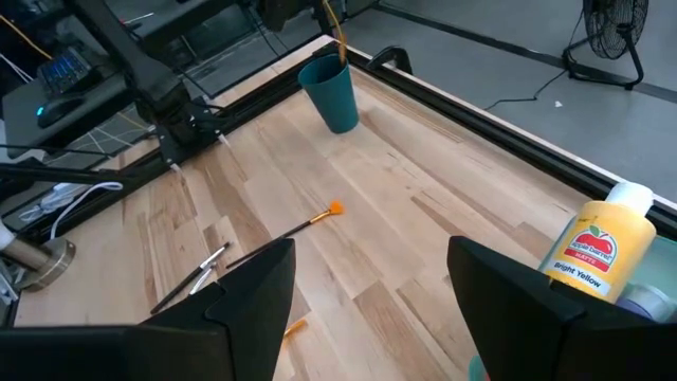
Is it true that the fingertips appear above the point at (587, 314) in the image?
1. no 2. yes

2. yes

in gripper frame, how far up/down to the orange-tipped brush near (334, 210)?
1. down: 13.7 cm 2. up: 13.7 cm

1. down: 13.7 cm

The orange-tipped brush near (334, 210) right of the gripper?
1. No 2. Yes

1. No

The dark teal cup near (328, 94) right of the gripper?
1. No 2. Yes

1. No

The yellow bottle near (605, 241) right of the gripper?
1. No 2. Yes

2. Yes

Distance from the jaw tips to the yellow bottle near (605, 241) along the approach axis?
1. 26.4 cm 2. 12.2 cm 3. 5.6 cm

2. 12.2 cm

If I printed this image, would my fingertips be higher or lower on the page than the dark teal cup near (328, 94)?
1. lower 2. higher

1. lower

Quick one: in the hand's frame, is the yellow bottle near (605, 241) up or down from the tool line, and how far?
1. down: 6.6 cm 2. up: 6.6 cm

1. down: 6.6 cm

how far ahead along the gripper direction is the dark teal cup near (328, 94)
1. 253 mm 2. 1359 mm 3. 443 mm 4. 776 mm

3. 443 mm

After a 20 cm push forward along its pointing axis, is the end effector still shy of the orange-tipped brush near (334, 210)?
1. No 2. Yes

2. Yes

